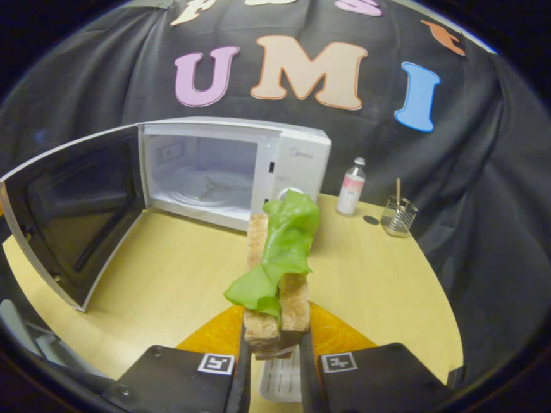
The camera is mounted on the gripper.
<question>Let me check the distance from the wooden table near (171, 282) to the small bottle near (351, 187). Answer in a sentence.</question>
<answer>The distance separating the wooden table near (171, 282) and the small bottle near (351, 187) is roughly 20.1 in.</answer>
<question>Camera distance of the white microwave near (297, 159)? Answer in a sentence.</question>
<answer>The z-distance from the camera to the white microwave near (297, 159) is 12.1 in.</answer>
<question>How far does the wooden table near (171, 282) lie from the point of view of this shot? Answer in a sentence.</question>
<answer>Measured from the camera, the wooden table near (171, 282) is 11.4 in away.</answer>
